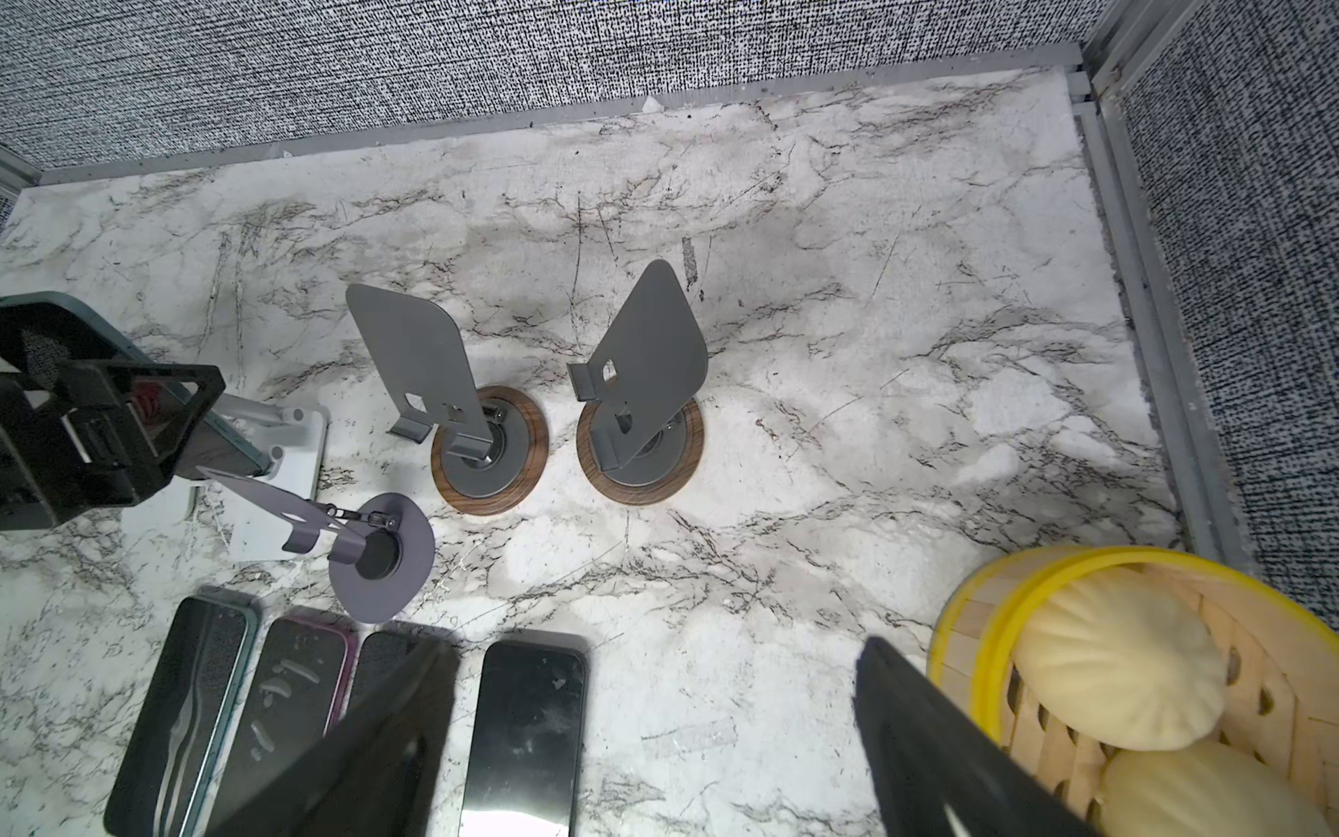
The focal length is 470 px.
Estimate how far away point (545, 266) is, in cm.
40.6
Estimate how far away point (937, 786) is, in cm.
7.0
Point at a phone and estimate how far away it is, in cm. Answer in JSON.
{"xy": [532, 681], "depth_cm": 30.5}
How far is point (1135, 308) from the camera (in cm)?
31.4
